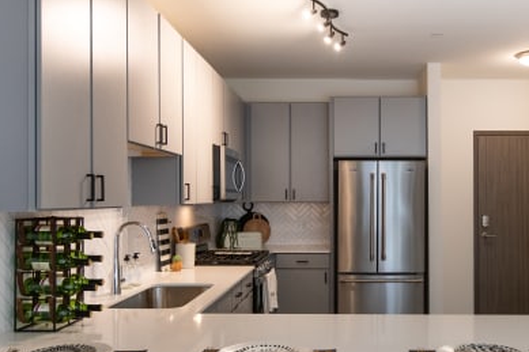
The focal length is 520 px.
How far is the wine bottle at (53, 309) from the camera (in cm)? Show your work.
Endpoints: (15, 312), (101, 307)
Real size: about 32.4 cm
Size in the image = sqrt((101 - 15)^2 + (312 - 307)^2) = 86 px
Distance from the camera = focal length * real size / size in the image = 520 * 32.4 / 86 = 195.9 cm
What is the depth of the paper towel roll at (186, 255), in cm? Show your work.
Endpoints: (185, 242), (185, 269)
Real size: about 19.1 cm
Size in the image = 269 - 242 = 27 px
Distance from the camera = focal length * real size / size in the image = 520 * 19.1 / 27 = 367.9 cm
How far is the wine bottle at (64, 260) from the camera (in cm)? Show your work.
Endpoints: (16, 263), (101, 256)
Real size: about 31.4 cm
Size in the image = sqrt((101 - 16)^2 + (263 - 256)^2) = 85 px
Distance from the camera = focal length * real size / size in the image = 520 * 31.4 / 85 = 192.1 cm
